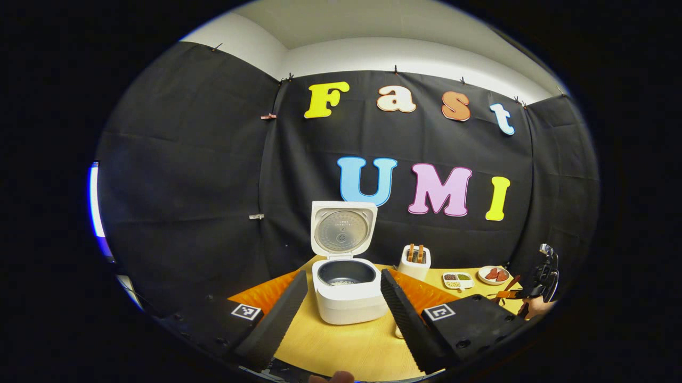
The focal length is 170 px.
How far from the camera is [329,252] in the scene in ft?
2.038

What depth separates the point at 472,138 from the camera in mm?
706

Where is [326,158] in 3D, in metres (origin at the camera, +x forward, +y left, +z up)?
(0.961, 0.087, 0.236)

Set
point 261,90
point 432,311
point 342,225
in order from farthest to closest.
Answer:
point 261,90
point 342,225
point 432,311

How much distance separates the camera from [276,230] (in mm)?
1041

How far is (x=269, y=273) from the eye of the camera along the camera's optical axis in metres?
1.038

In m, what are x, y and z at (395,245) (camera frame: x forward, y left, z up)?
(0.884, -0.301, -0.323)

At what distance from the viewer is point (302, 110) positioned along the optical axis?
979 millimetres

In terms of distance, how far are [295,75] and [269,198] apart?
110.8cm

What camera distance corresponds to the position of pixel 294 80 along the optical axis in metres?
0.979

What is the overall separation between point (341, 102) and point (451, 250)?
1.182 m

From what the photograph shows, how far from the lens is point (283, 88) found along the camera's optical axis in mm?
1000

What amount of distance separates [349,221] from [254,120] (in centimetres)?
92.2

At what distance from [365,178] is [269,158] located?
0.634 meters

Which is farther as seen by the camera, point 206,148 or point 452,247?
point 452,247

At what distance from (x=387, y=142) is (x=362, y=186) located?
30.6 cm

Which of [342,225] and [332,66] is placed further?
[332,66]

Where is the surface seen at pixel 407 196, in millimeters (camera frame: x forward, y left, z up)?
(854, -346, -8)

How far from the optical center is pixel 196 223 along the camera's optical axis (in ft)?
1.917

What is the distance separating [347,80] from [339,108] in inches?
10.50

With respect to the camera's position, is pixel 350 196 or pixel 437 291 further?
pixel 350 196

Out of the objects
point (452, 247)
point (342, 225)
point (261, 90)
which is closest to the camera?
point (342, 225)

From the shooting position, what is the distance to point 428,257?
607mm
